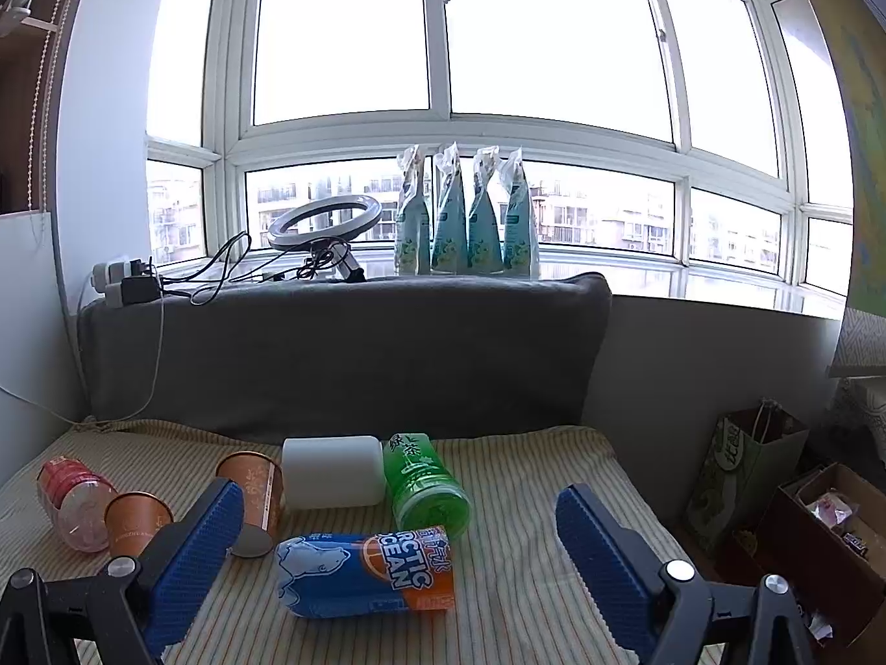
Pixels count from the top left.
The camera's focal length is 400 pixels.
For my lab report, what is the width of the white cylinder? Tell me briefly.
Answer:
A gripper closing on the white cylinder needs an opening of about 9.5 cm.
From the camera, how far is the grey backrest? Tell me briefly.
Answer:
Measured from the camera, the grey backrest is 52.1 cm away.
